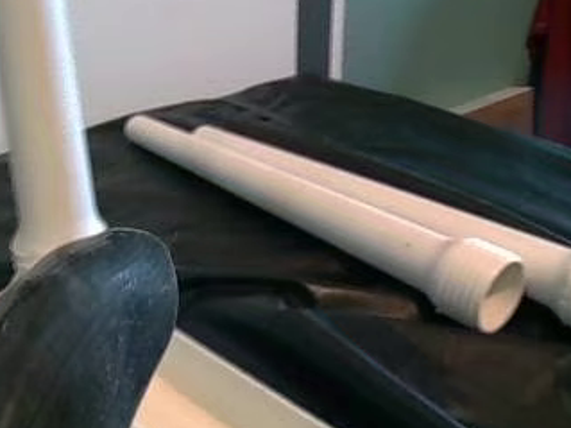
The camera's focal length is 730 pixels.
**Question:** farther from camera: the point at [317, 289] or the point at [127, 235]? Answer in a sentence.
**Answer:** Comparing the point at [317, 289] with the point at [127, 235], the object at greater depth is the point at [317, 289].

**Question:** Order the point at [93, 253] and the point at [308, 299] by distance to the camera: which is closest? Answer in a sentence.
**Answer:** Measured from the camera, the closer of the point at [93, 253] and the point at [308, 299] is the point at [93, 253].

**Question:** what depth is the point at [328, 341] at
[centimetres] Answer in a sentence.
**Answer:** From the lens, the point at [328, 341] is about 38.7 centimeters away.

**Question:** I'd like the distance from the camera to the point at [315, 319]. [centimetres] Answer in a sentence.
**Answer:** The range from the camera to the point at [315, 319] is 40.7 centimeters.

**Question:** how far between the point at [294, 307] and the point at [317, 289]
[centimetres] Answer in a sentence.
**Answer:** Going straight from the point at [294, 307] to the point at [317, 289] covers 2.5 centimeters.

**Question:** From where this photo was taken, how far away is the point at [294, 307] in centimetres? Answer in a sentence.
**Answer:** The depth of the point at [294, 307] is 43.2 centimeters.

